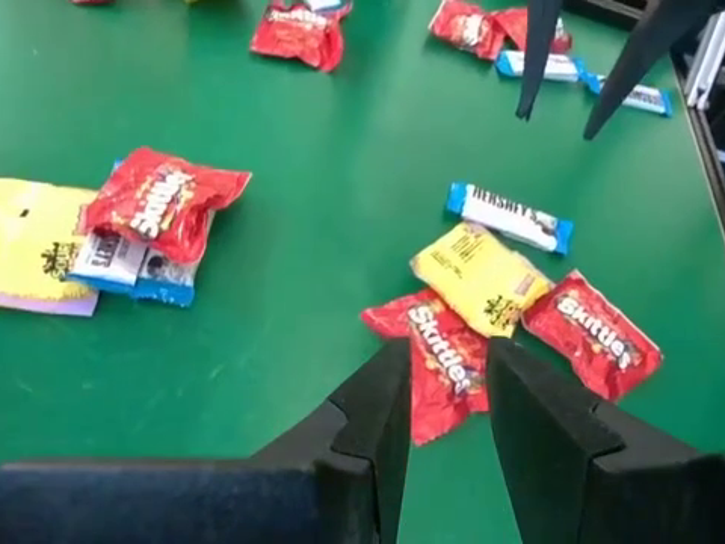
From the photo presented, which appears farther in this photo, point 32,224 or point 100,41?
point 100,41

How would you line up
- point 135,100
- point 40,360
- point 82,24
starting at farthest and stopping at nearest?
1. point 82,24
2. point 135,100
3. point 40,360

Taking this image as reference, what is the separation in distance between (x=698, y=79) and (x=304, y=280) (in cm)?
48.9

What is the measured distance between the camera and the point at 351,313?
0.965 feet

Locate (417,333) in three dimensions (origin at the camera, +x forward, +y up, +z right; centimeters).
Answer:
(28.3, -3.6, 3.3)

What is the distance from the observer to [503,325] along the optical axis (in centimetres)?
29.5

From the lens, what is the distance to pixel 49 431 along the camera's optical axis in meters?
0.24

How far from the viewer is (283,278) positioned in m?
0.30

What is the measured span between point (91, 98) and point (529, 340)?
33.2 centimetres

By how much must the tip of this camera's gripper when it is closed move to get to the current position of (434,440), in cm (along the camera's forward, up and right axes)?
(15.4, -7.1, 1.8)

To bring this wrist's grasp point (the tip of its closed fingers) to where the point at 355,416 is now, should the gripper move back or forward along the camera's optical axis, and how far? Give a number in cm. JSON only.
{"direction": "back", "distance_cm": 3.9}

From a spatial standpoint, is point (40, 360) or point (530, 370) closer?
point (530, 370)

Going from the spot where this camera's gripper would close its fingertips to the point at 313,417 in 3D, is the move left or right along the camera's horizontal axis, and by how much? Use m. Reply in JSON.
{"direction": "left", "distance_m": 0.027}

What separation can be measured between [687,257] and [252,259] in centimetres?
33.6

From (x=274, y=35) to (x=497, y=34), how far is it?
0.720 ft

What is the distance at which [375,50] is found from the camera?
43.4 cm

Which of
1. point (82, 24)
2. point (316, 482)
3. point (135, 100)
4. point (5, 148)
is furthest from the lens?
point (82, 24)

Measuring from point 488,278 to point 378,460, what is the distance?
0.27 meters

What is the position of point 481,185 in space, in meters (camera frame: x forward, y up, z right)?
(0.371, 0.067, 0.092)

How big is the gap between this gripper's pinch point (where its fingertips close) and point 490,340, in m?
0.01

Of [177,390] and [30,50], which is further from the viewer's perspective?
[30,50]

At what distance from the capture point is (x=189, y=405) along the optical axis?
252 millimetres

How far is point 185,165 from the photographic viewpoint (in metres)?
0.32

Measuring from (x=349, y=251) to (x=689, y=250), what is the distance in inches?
11.13

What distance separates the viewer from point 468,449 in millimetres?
262

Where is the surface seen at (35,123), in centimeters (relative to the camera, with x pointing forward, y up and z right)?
(32.7, 9.3, -20.4)

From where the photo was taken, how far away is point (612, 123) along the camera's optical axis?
0.45 meters
